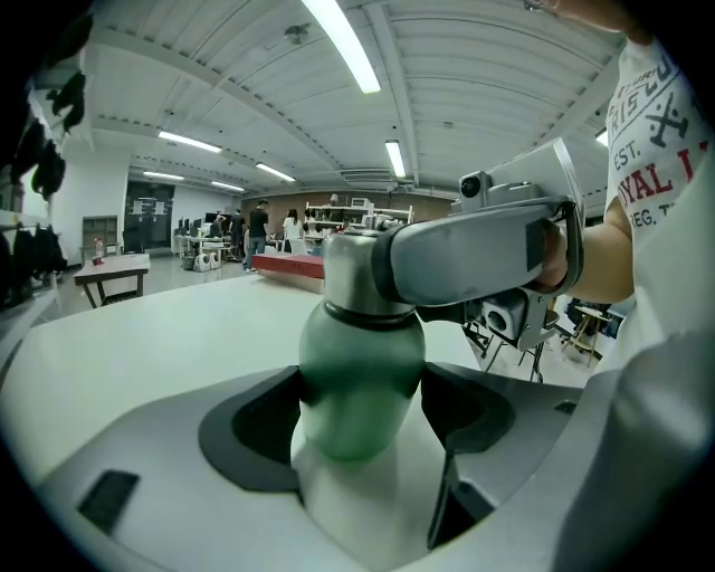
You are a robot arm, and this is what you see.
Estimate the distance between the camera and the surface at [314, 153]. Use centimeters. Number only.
287

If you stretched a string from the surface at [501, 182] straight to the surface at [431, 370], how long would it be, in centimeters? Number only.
14

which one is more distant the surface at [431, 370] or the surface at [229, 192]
surface at [229, 192]

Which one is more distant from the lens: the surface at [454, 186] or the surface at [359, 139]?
surface at [454, 186]

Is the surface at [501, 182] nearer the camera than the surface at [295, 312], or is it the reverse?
surface at [501, 182]

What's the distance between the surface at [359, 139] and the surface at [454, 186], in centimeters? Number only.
268

